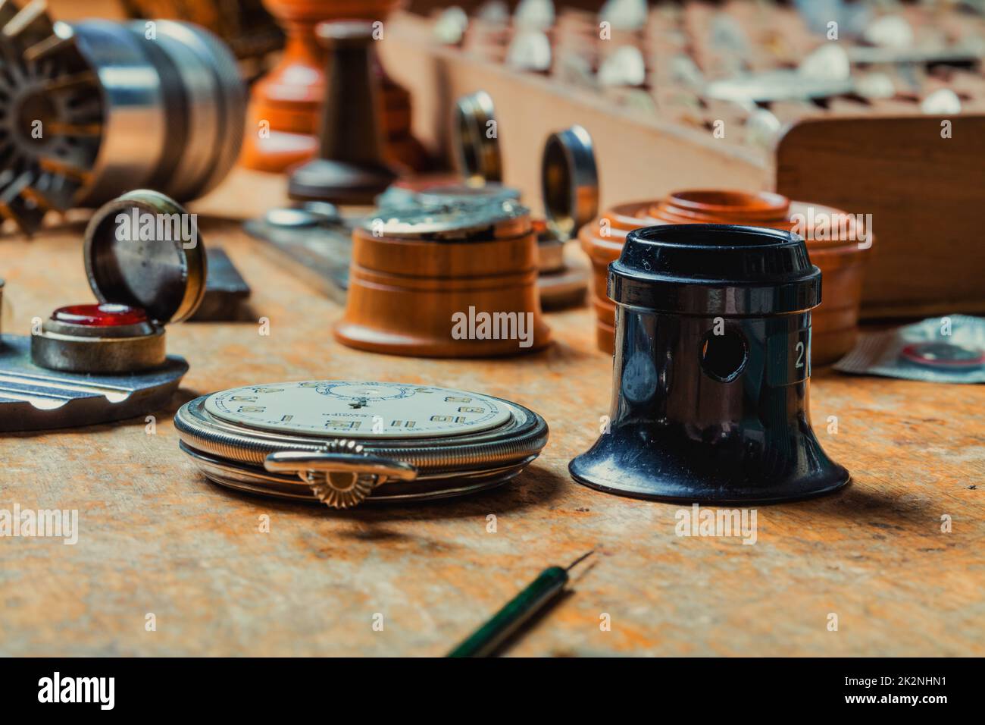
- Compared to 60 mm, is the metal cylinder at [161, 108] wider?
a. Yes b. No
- b.
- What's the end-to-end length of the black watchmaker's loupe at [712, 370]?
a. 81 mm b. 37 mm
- b.
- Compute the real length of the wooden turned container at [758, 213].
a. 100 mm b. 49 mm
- b.
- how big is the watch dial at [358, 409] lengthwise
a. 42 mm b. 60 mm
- a.
